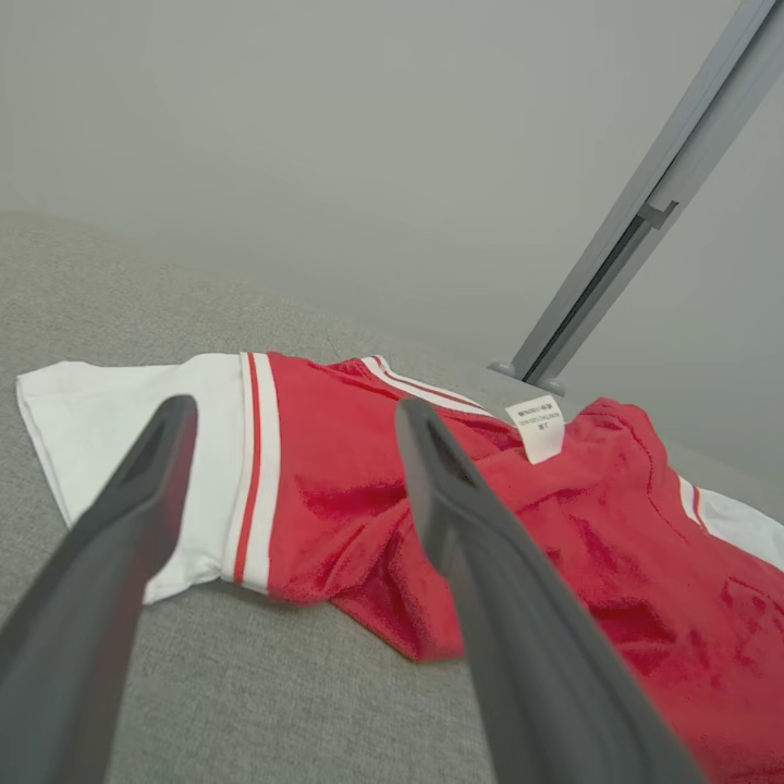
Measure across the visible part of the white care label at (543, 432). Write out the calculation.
Real size: about 2.8 cm
Edges: (530, 401), (553, 455)
Apparent size = sqrt((553 - 530)^2 + (455 - 401)^2) = 59 px
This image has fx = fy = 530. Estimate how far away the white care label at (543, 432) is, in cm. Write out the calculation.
Depth = focal length * real size / apparent size = 530 * 2.8 / 59 = 25.2 cm
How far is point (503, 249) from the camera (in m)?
0.657
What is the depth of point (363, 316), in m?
0.738
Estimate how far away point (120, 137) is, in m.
0.675
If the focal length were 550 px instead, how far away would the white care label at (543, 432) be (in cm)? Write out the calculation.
Depth = focal length * real size / apparent size = 550 * 2.8 / 59 = 26.1 cm
